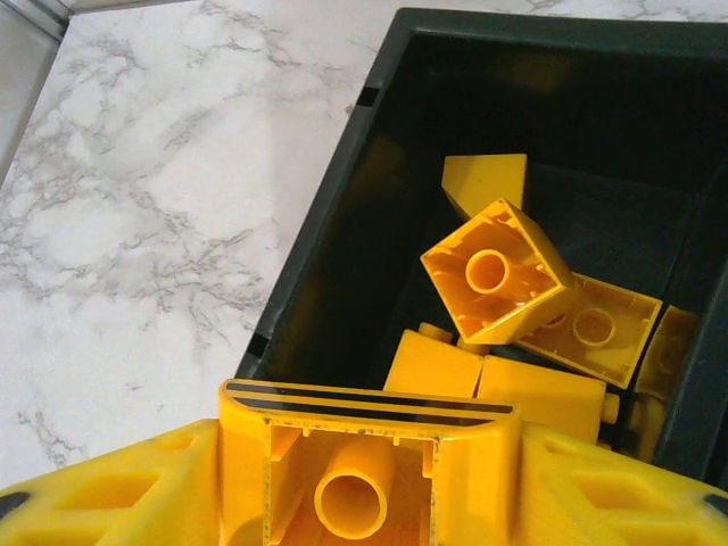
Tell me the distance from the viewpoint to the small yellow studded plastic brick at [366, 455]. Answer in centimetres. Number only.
8
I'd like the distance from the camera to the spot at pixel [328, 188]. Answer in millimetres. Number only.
147
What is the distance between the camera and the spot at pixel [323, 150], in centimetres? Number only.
25
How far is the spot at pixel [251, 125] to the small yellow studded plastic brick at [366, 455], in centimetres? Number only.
25
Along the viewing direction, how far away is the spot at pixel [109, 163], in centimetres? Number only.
34
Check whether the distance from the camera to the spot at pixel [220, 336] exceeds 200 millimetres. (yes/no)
Yes.
